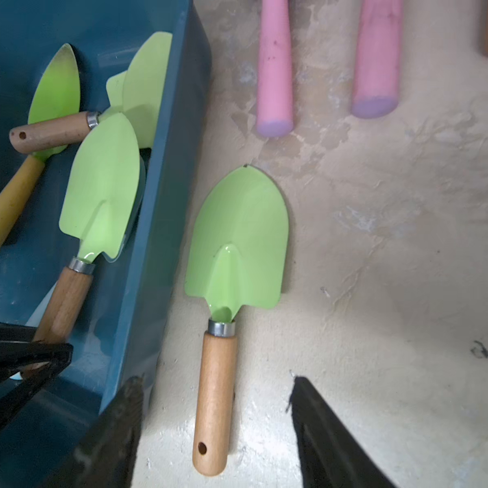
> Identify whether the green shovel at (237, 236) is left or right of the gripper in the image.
right
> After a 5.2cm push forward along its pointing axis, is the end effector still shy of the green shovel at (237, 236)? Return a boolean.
true
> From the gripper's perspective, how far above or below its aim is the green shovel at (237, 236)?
0.6cm up
